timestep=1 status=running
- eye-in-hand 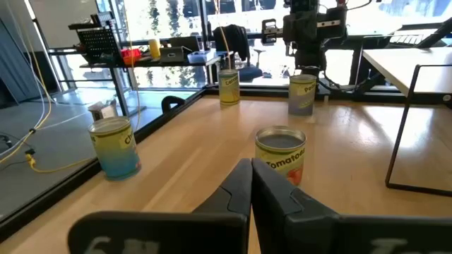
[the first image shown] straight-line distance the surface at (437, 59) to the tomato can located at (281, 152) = 40 centimetres
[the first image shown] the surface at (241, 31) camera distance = 300 centimetres
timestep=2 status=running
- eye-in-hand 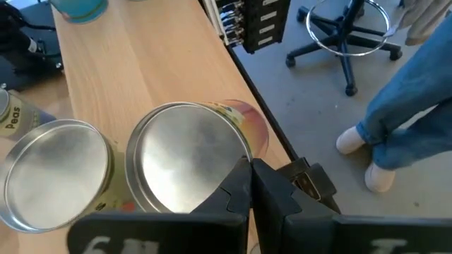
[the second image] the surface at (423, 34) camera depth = 115 centimetres
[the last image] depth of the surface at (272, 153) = 23 centimetres
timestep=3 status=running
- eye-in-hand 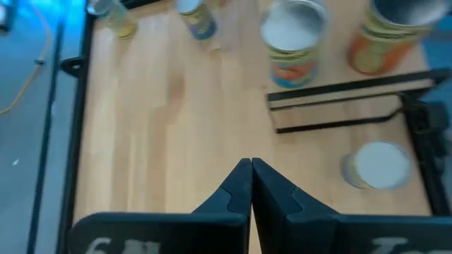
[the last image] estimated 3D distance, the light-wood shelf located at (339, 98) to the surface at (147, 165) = 41 centimetres
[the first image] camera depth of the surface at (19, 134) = 271 centimetres
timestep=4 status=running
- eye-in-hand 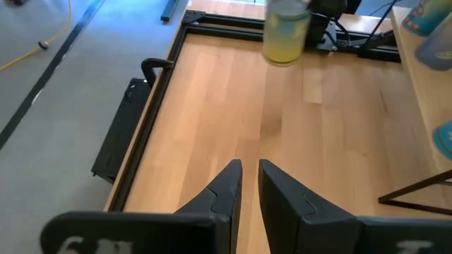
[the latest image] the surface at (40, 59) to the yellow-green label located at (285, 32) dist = 208 centimetres
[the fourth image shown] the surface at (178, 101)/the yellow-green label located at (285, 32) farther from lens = the surface at (178, 101)
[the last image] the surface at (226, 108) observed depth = 55 centimetres
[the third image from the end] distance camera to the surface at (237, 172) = 9 centimetres
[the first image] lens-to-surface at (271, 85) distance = 85 centimetres
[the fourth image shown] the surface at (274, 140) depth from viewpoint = 51 centimetres
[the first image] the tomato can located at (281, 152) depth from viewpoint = 28 centimetres
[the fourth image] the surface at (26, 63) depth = 170 centimetres
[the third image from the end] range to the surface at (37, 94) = 46 centimetres
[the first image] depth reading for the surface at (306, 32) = 51 centimetres
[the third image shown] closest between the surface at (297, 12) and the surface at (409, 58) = the surface at (297, 12)
